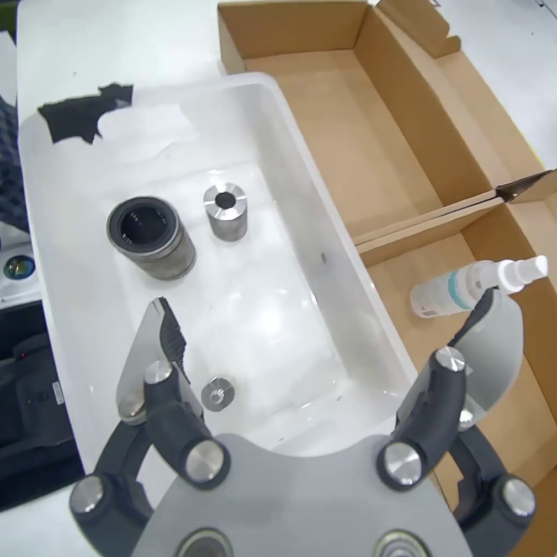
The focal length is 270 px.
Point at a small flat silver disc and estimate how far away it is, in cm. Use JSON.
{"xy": [218, 394], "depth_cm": 19.7}
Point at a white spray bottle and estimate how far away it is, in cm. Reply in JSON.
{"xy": [468, 287], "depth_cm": 21.5}
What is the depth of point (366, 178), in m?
0.33
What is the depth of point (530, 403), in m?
0.29
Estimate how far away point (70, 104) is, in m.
0.18
